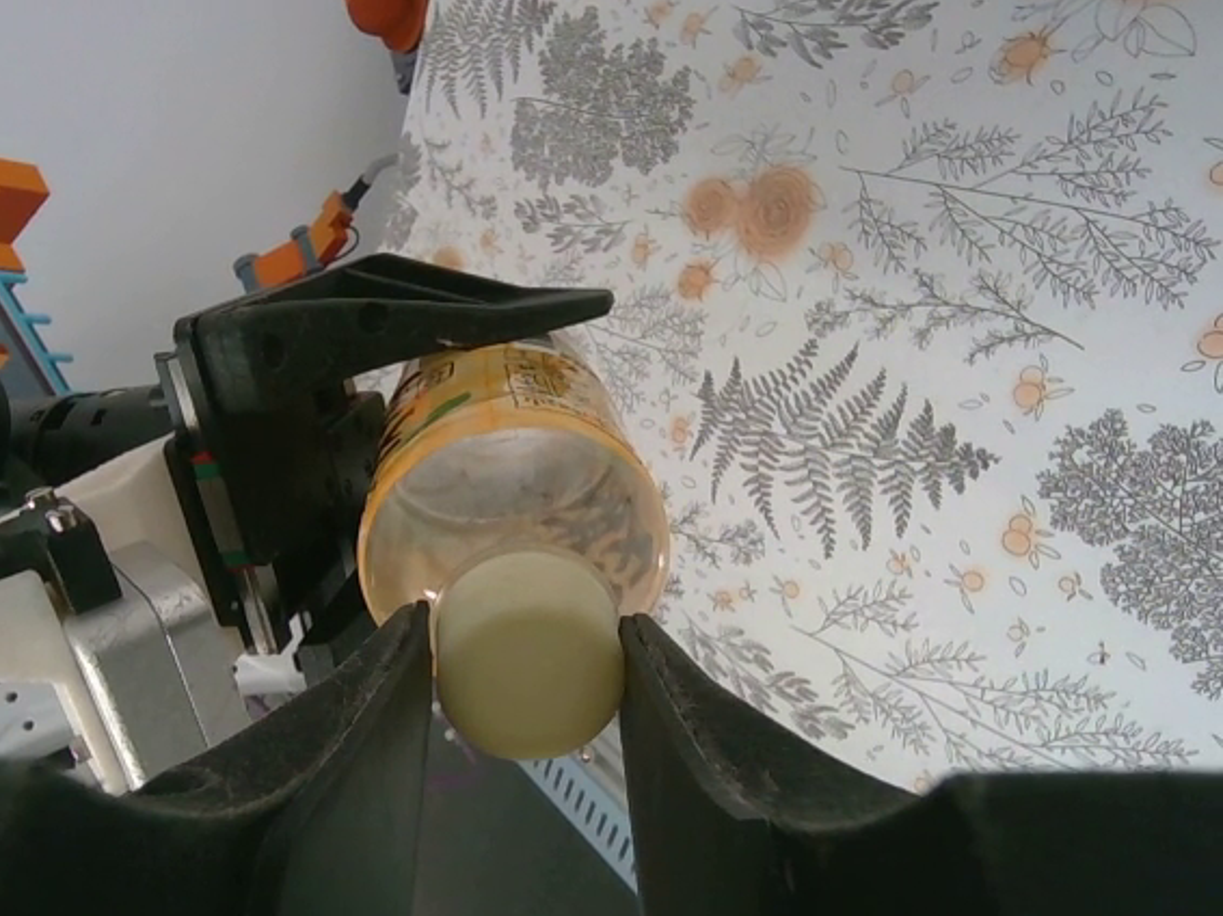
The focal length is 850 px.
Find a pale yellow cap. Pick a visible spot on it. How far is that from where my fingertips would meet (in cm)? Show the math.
Where the fingertips would meet: pixel (525, 622), depth ≈ 14.9 cm
Pale yellow cap: pixel (528, 657), depth ≈ 13.9 cm
Forward = object depth − fingertip depth = 13.9 − 14.9 = -1.0 cm
Right of the fingertips ≈ 0.1 cm
Down from the fingertips ≈ 0.4 cm
Straight-line distance = √(forward² + right² + down²) = √((-1.0)² + 0.1² + 0.4²) = 1.1 cm
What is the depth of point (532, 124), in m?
0.56
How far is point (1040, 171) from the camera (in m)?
0.33
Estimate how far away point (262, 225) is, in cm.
70.5
